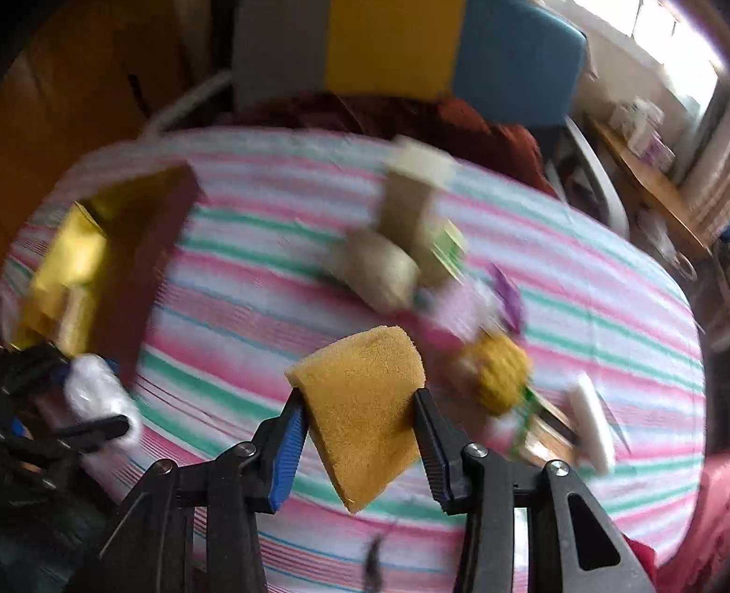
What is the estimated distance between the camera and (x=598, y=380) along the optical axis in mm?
227

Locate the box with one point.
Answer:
(86,268)

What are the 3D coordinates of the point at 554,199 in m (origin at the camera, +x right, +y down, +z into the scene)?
(0.295, -0.157, 0.359)

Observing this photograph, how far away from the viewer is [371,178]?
1.091 ft

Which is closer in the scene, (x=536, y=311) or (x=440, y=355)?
(x=440, y=355)

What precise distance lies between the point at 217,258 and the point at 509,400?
290mm

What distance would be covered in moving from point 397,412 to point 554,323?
0.240 meters

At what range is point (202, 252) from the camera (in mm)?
266

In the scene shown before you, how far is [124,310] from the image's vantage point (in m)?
0.189

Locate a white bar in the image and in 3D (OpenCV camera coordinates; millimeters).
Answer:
[590, 422], at (193, 101, 169)

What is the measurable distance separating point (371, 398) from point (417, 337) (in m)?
0.136

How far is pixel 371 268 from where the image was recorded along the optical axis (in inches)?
8.94

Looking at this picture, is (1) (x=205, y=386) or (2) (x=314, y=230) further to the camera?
(2) (x=314, y=230)

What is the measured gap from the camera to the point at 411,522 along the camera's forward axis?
16.2 cm

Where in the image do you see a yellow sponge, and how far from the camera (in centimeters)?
(366, 412), 10.7 centimeters

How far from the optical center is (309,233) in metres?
0.283

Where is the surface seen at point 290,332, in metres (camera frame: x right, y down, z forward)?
(-0.062, 0.029, 0.232)

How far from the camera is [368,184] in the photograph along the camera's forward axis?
326 mm

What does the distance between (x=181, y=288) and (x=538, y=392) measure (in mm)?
359

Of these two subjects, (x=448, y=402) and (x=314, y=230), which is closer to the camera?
(x=448, y=402)
